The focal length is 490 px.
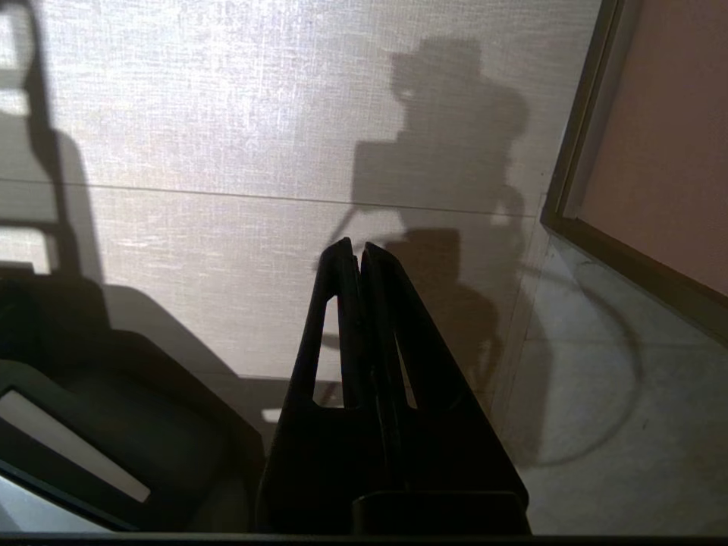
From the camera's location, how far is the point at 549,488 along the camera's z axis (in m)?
0.606

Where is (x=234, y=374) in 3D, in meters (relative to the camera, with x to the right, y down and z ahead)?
(-0.139, 0.108, 0.515)

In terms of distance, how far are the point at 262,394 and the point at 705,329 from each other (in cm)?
39.5

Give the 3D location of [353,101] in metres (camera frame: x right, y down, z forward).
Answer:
(-0.010, -0.148, 0.423)

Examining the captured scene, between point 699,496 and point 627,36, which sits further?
point 699,496

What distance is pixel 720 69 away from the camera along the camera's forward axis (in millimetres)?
302

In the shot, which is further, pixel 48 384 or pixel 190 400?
pixel 190 400

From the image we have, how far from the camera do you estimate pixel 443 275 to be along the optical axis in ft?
1.595

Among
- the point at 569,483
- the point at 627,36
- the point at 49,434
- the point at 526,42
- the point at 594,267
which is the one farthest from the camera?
the point at 569,483

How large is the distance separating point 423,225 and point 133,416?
1.036 feet

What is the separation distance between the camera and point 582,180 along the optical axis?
419mm

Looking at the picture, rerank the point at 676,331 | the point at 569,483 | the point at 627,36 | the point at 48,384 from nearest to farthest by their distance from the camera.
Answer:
the point at 48,384, the point at 627,36, the point at 676,331, the point at 569,483

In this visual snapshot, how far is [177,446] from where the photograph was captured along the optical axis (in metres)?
0.410

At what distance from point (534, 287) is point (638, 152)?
169 mm

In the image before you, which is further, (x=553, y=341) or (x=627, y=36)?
(x=553, y=341)

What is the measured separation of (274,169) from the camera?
0.439m

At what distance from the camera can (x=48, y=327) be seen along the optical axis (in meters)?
0.481

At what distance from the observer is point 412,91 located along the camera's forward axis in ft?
1.388

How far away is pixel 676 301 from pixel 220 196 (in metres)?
0.360

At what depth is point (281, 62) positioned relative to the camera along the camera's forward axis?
1.335 ft

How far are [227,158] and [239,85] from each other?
0.207 ft

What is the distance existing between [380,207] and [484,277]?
126 millimetres

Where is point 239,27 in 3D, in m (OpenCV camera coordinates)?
(-0.103, -0.202, 0.394)
